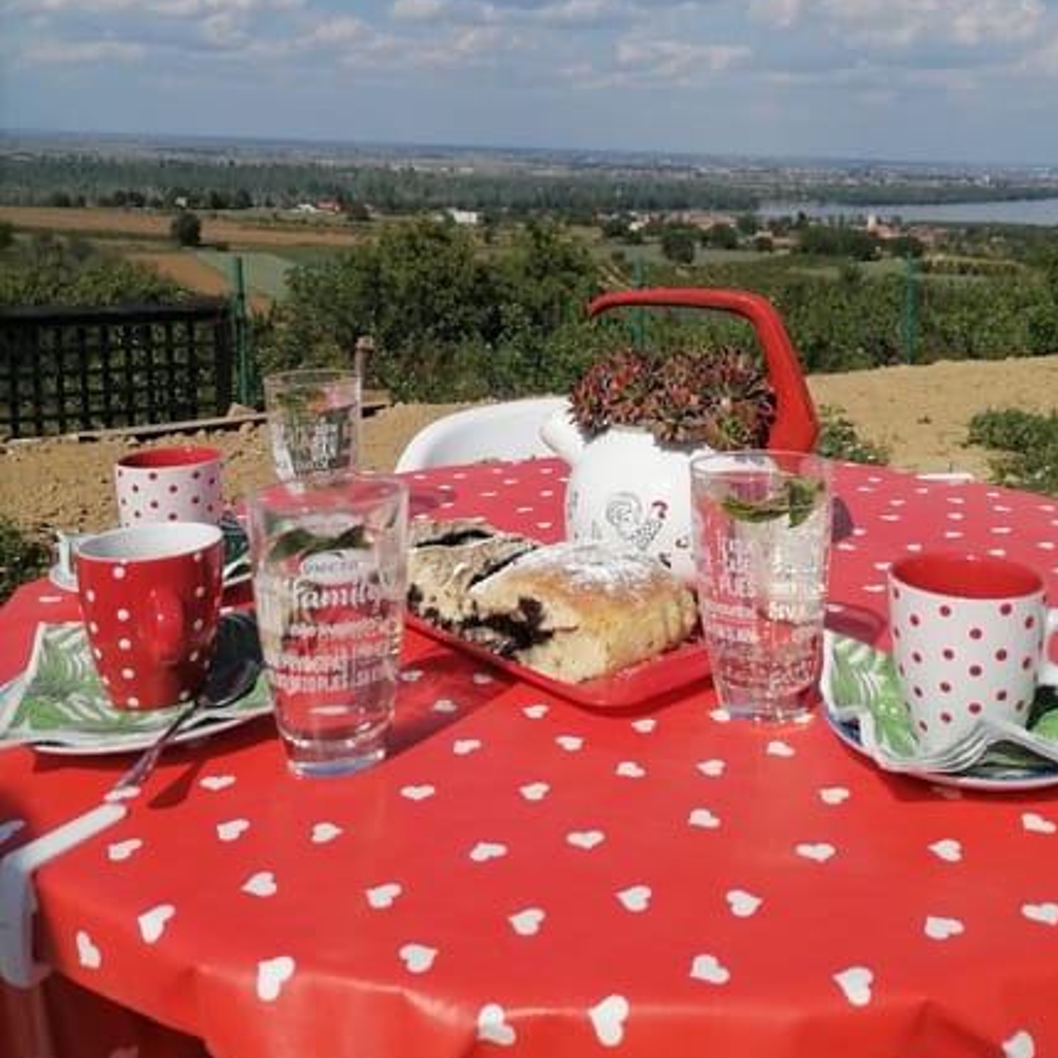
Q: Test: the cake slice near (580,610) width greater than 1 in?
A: Yes
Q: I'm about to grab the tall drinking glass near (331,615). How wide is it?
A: 2.9 in
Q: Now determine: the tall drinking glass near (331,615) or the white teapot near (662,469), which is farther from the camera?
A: The white teapot
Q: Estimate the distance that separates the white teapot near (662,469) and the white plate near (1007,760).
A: 13.0 in
